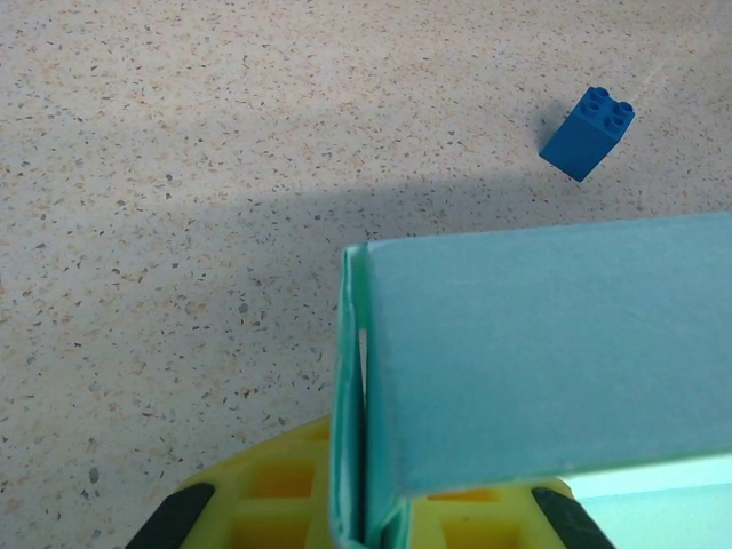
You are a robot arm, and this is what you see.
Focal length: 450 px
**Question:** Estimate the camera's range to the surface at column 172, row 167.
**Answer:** ~23.4 centimeters

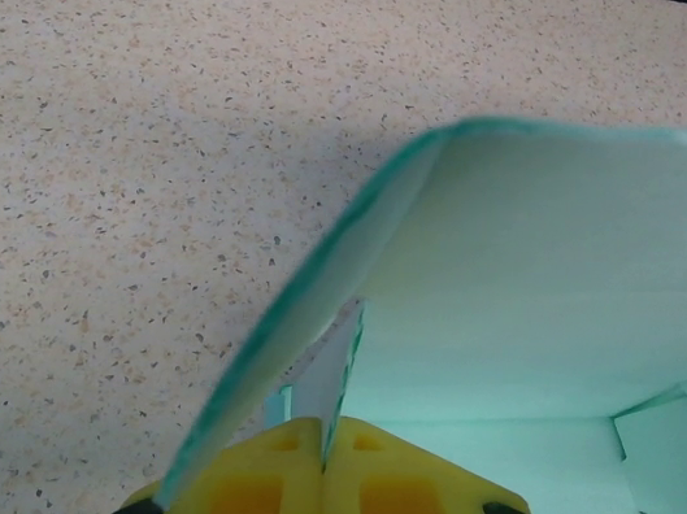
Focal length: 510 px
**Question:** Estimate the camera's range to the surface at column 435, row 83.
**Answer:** ~31.0 centimeters

